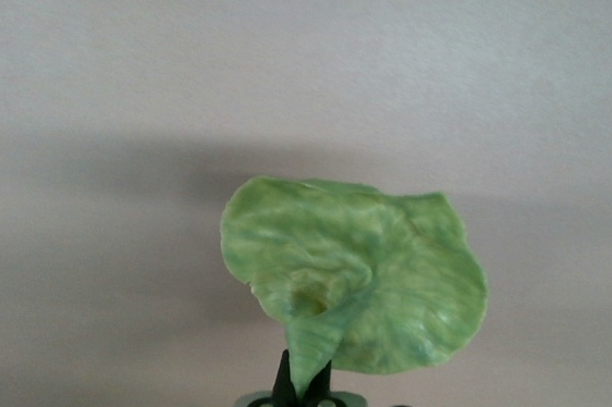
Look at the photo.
Q1. I'm wondering whether the leaf is less wide than 200 mm. Return a boolean.
A1. true

